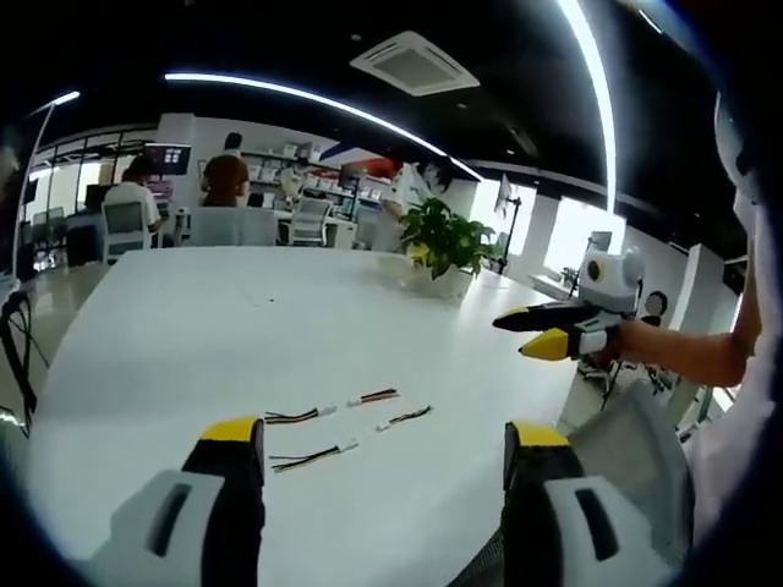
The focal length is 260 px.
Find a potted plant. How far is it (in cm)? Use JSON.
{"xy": [447, 245], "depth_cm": 81.3}
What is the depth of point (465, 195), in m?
5.638
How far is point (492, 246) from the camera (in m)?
0.827
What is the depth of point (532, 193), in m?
4.719
